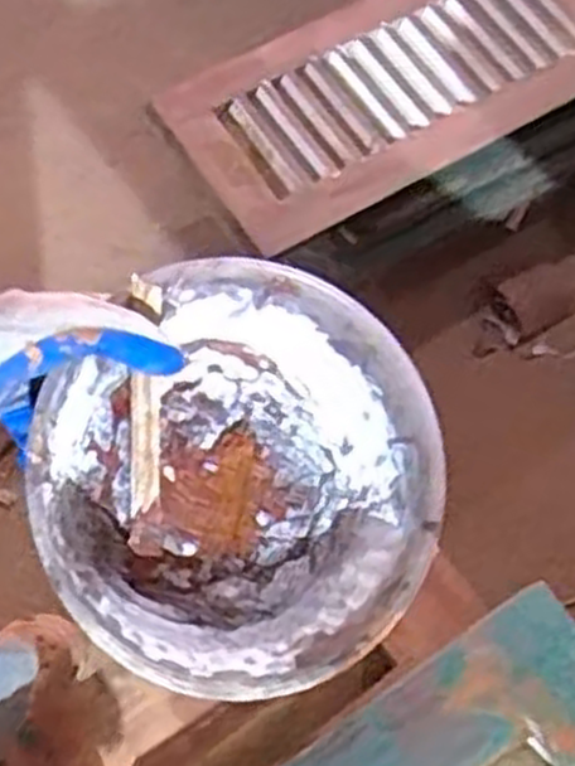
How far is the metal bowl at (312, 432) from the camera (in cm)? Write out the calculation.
Opposite edges: (235, 258), (235, 702)
Real size ~ 23.5 cm
Size in pixels = 702 - 258 = 444 px
Focal length ~ 1020 px
Distance = focal length * real size / size in pixels = 1020 * 23.5 / 444 = 54.0 cm
